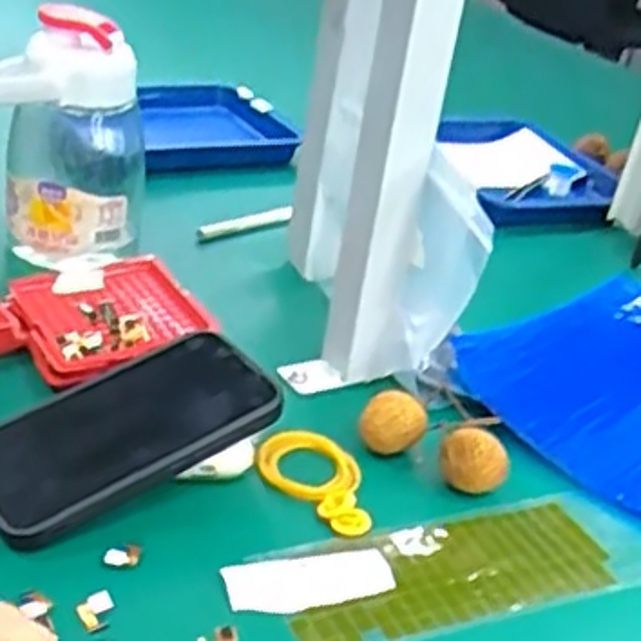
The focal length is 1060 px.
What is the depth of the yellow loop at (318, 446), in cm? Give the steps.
Endpoints: (258, 447), (360, 483)
Physical span ≈ 5.9 cm
Span in pixels = √((360 - 258)² + (483 - 447)²) = 108 px
Depth = focal length · physical span / span in pixels = 1060 · 5.9 / 108 = 57.9 cm
